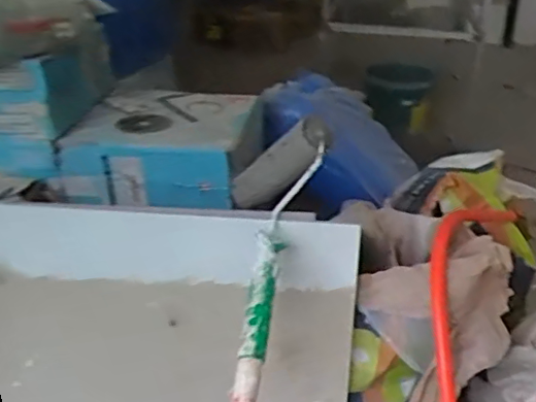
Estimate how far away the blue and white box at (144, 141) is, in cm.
121.7
